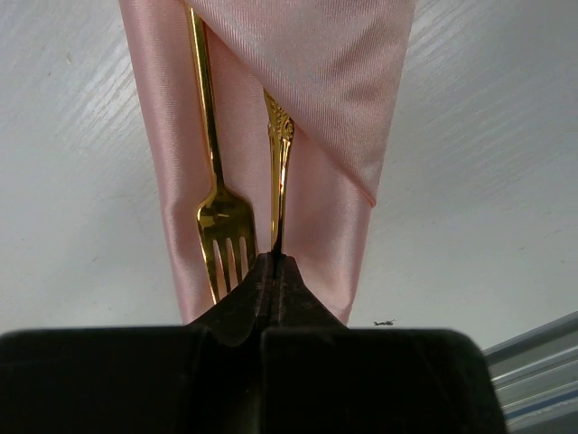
Now find how far the surface at [454, 208] is from the surface at [85, 40].
Answer: 16.1 cm
Now find how far the surface at [211, 298] is from the surface at [247, 202].
Answer: 5.7 cm
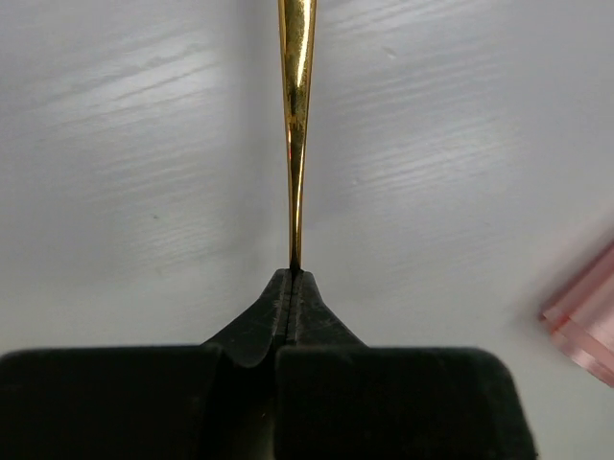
Now find how far the surface at [151, 144] is from the surface at [28, 359].
Answer: 13.3 cm
Now find how far the surface at [69, 110] is from the surface at [446, 183].
Answer: 16.3 cm
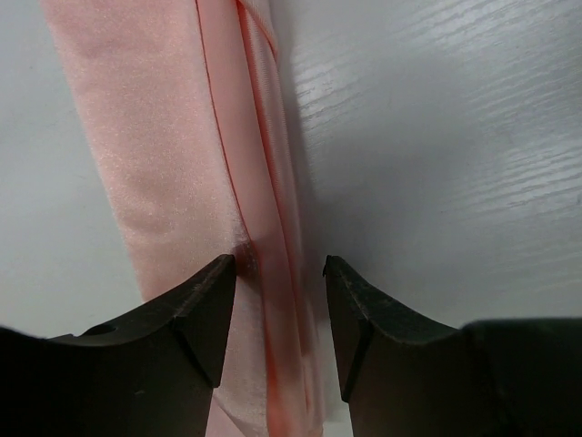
Now find how far the surface at [517, 244] is from the surface at [54, 61].
Answer: 20.4 cm
Now find how far the surface at [453, 409] is from the surface at [154, 135].
Answer: 14.5 cm
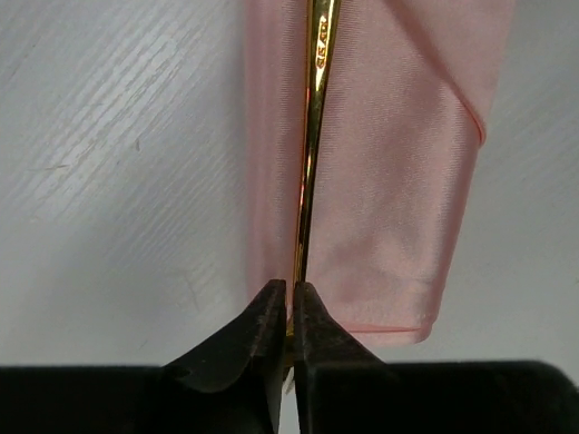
Now find how far the surface at [390, 279] is from the surface at [101, 190].
Answer: 12.6 cm
Now find how far the surface at [45, 324] is from the surface at [10, 165].
Answer: 7.3 cm
